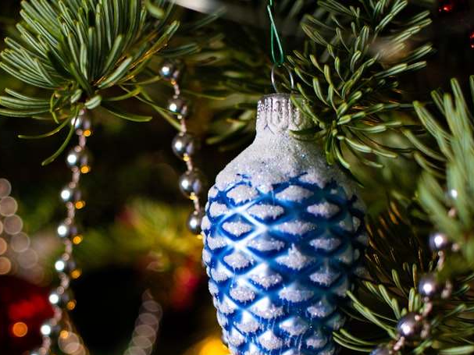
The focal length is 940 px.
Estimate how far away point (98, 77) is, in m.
0.27
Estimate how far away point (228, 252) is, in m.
0.27
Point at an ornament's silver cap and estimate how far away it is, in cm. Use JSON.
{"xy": [279, 114], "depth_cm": 27.0}
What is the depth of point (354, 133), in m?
0.27
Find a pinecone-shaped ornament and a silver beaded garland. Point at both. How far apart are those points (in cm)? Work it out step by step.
Pinecone-shaped ornament: at (283, 257), depth: about 26.0 cm
Silver beaded garland: at (184, 143), depth: about 31.5 cm
Offset across the image: about 4.6 cm
Depth offset = 31.5 - 26.0 = 5.5 cm
Distance = sqrt(offset across the image^2 + depth offset^2) = sqrt(4.6^2 + 5.5^2) = 7.2 cm
